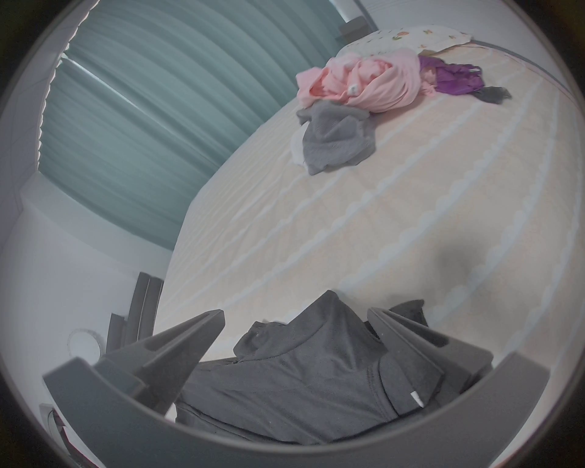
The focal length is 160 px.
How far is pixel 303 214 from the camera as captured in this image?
26.2 cm

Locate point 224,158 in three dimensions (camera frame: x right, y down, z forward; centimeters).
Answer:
(-63.8, -70.8, 133.3)

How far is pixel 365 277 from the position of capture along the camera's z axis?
0.159 meters

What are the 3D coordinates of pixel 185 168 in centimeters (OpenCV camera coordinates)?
(-104.7, -64.2, 129.2)

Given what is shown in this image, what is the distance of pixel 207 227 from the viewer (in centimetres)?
56.7

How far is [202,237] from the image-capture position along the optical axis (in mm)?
559

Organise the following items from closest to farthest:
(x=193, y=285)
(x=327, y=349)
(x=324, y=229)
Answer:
(x=327, y=349) → (x=324, y=229) → (x=193, y=285)

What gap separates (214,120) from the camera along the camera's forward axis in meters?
1.056

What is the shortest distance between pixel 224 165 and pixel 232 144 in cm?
42.1

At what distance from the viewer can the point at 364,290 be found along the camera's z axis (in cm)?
15.4

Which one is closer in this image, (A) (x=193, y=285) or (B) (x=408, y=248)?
(B) (x=408, y=248)

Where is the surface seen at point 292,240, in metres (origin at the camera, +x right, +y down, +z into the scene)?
(0.001, 0.011, 0.251)

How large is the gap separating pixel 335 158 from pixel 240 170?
516mm

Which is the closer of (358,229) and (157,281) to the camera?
(358,229)

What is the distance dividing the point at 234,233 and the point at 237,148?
124.0 cm

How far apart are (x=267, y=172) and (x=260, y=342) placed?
1.348 feet

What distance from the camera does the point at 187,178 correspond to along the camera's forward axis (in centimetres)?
137.3

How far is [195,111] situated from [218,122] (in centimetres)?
22.5

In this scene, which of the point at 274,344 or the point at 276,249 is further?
the point at 276,249

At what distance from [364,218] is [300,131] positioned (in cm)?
27.4

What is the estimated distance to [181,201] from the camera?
5.107 ft

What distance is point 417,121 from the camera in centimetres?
19.1

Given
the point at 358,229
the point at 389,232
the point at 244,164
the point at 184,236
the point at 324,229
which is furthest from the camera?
the point at 184,236
